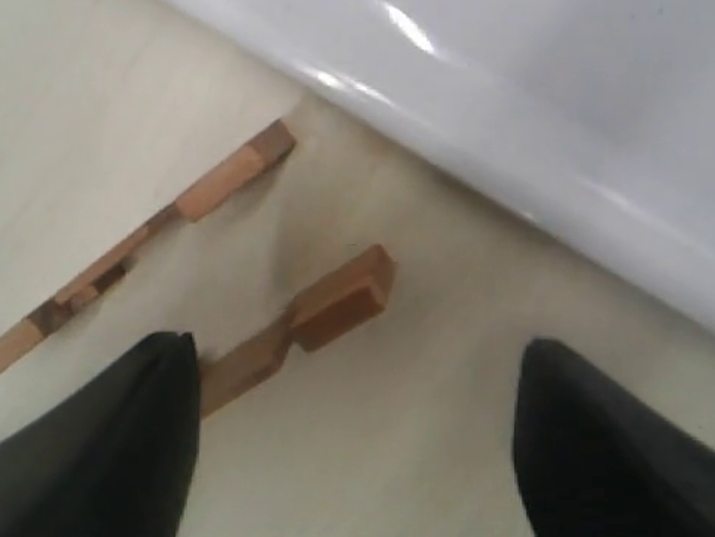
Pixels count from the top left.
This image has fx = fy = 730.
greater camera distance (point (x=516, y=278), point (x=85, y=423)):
Point (x=516, y=278).
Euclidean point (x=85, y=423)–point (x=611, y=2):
110mm.
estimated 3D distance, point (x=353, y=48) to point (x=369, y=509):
104mm.
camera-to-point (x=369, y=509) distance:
173mm.
